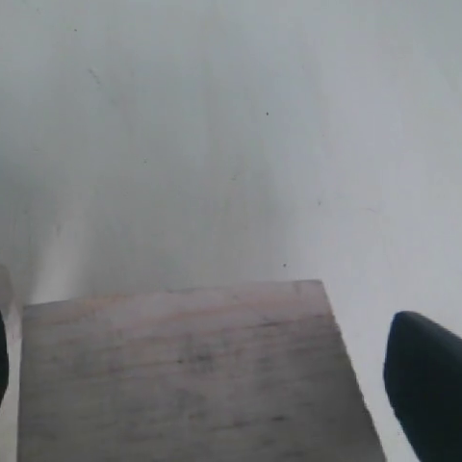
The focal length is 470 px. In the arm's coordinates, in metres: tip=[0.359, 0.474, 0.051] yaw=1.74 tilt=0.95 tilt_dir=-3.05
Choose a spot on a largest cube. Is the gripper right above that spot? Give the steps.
Largest cube: at (183, 366)
Spot straight below the gripper: (193, 338)
Offset right in the image ≈ -0.002 m
Offset up in the image ≈ -0.008 m
Image right, in the arm's axes = (cos(yaw), sin(yaw)) = (cos(1.74), sin(1.74)) = (-0.168, 0.986)
Image up, in the arm's axes = (-sin(yaw), cos(yaw)) = (-0.986, -0.168)
Move = offset right × image right + offset up × image up = -0.002 × (-0.168, 0.986) + (-0.008) × (-0.986, -0.168) = (0.008, -0.001) m
Target = tip + move = (0.359, 0.474) + (0.008, -0.001) = (0.367, 0.473) m
Distance to move = √(0.008² + (-0.001)²) = 0.008 m
Lined up (within 0.02 m)? 0.008 < 0.02, so yes
